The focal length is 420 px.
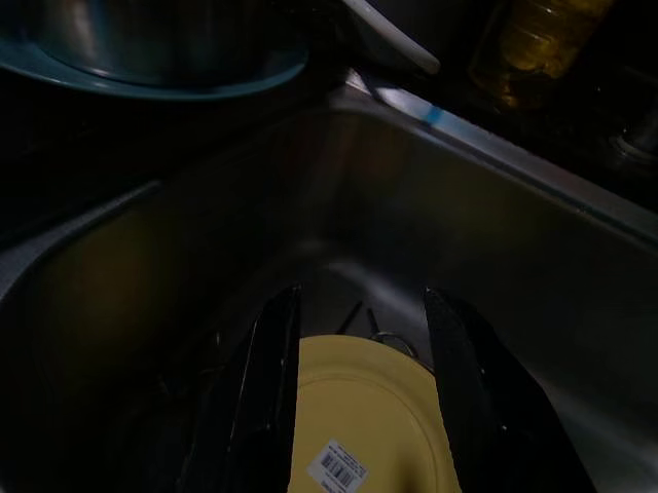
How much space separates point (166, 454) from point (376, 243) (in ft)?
0.862

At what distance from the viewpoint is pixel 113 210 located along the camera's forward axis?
0.214m

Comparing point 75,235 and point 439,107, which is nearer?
point 75,235

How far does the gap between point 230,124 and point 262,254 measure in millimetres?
143

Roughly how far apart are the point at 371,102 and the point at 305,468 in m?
0.297

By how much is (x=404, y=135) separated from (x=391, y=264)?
0.143 metres

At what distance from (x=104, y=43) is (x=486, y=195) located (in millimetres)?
300

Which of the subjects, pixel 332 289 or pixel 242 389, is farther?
pixel 332 289

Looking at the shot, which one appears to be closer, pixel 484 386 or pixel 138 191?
pixel 484 386

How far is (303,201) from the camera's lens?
1.287 ft

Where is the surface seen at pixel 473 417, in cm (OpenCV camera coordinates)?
(2.6, 3.2, 7.5)

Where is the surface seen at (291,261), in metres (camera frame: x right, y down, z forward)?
(-0.038, 0.022, 0.427)

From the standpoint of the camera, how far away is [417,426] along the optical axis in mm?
304

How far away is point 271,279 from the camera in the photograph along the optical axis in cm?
41.2

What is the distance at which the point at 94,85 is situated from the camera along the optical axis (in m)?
0.199

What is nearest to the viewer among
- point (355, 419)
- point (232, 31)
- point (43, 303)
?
point (43, 303)

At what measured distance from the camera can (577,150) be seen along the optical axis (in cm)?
34.7

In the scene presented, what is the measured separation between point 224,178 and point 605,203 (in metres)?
0.299

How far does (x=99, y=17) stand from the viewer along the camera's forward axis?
0.208 meters

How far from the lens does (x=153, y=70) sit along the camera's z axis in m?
0.229

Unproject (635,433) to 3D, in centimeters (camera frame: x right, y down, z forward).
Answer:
(30.0, 19.0, 40.2)

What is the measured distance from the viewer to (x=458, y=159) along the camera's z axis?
35.5 cm

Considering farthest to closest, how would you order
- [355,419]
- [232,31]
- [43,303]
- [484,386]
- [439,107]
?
1. [439,107]
2. [355,419]
3. [232,31]
4. [43,303]
5. [484,386]
